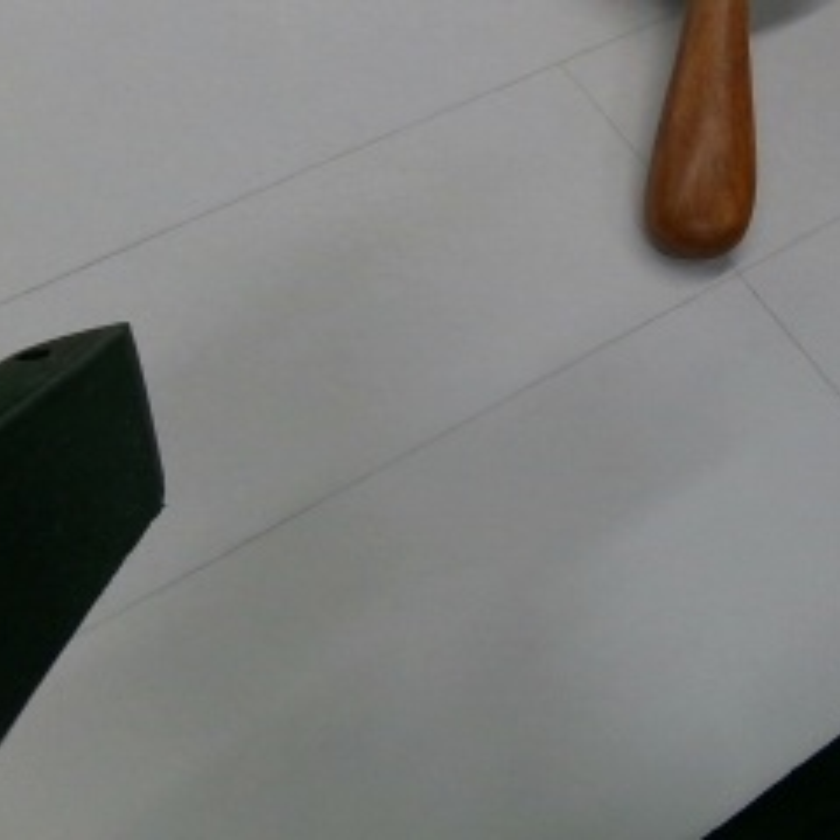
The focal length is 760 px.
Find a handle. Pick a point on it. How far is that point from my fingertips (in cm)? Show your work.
Where the fingertips would meet: pixel (509, 387), depth ~ 10.8 cm
Handle: pixel (701, 187), depth ~ 20.8 cm
Ahead = object depth - fingertip depth = 20.8 - 10.8 = 10.0 cm
Right of the fingertips ~ 5.7 cm
Down from the fingertips ~ -5.9 cm
Distance = sqrt(ahead**2 + right**2 + down**2) = sqrt(10.0**2 + 5.7**2 + (-5.9)**2) = 12.9 cm
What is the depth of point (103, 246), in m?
0.212
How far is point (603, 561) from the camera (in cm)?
18.4
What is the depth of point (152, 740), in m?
0.164
